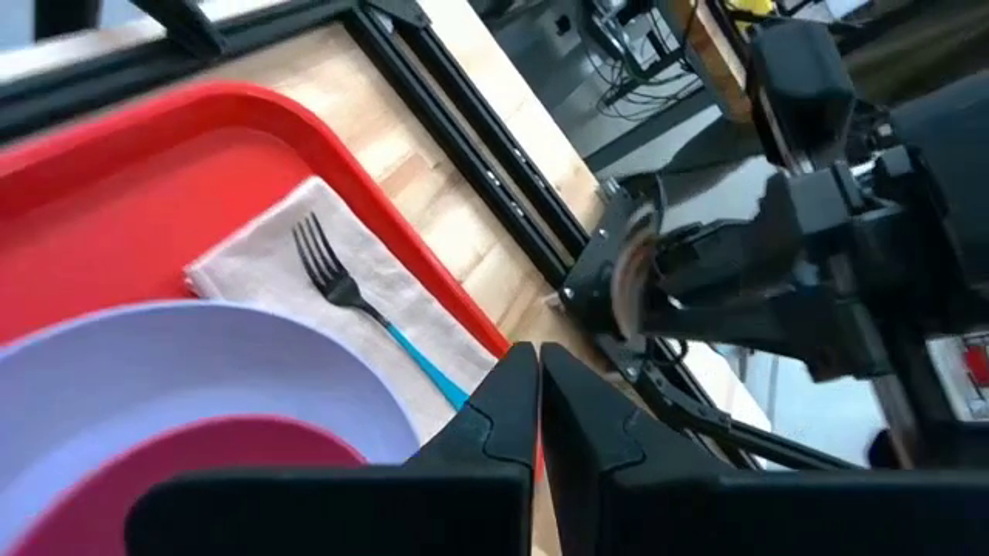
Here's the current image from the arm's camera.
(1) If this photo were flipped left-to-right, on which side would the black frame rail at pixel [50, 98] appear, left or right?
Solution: right
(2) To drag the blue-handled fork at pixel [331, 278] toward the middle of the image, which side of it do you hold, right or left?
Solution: right
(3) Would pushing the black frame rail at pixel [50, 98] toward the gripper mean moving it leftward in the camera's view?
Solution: no
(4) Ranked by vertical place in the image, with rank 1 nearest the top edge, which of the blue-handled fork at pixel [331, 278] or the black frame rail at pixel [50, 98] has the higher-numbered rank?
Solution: the blue-handled fork
